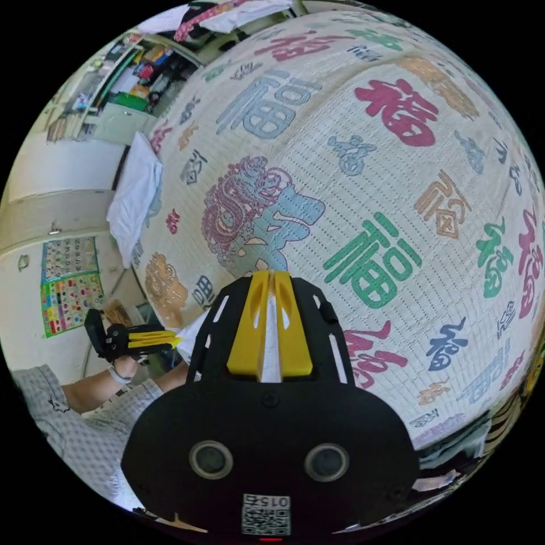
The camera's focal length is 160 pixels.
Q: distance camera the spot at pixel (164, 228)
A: 11.1 inches.
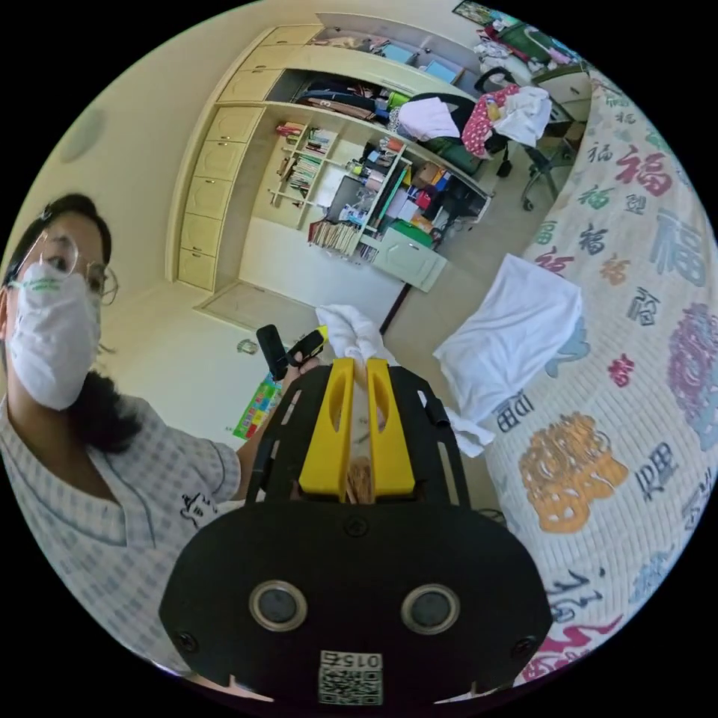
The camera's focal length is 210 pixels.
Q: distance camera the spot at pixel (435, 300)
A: 67.9 inches.
